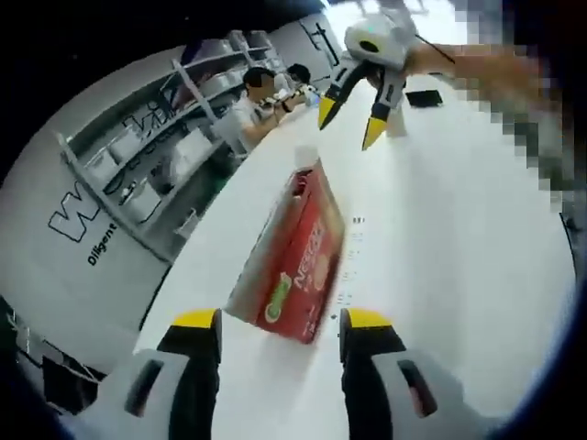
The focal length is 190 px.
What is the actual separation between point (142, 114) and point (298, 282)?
8.751 ft

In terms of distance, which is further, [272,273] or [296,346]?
[296,346]

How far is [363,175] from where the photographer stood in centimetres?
44.4

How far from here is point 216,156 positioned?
2306 millimetres

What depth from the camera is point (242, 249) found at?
0.469m

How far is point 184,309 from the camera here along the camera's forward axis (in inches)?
16.63

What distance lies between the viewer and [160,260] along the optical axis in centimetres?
191.2

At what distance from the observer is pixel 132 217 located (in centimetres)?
136.6

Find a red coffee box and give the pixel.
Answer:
(293, 261)

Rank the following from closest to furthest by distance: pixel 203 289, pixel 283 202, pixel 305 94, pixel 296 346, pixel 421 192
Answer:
pixel 283 202, pixel 296 346, pixel 421 192, pixel 203 289, pixel 305 94

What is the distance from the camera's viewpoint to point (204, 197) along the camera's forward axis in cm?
233.5

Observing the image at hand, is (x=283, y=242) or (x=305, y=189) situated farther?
(x=305, y=189)

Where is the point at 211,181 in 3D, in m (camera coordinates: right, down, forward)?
(-1.020, -0.542, 2.451)

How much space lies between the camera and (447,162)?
1.098 ft

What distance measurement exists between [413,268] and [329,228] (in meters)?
0.154

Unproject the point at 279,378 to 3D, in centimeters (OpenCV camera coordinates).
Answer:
(-1.1, 24.4, 22.9)

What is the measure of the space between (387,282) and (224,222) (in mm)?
502

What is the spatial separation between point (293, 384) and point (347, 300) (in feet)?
0.523
